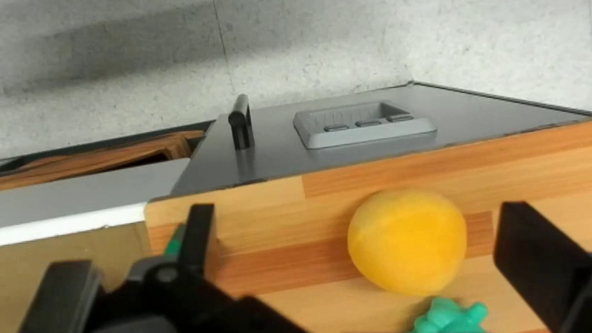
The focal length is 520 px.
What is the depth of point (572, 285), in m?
0.127
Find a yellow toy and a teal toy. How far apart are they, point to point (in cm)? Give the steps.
Yellow toy: at (408, 241), depth ≈ 30.4 cm
Teal toy: at (448, 316), depth ≈ 32.5 cm
Difference across the image ≈ 5.8 cm
Depth difference = 32.5 − 30.4 = 2.1 cm
Distance = √(difference across the image² + depth difference²) = √(5.8² + 2.1²) = 6.2 cm
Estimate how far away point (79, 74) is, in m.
0.902
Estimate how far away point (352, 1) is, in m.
0.879
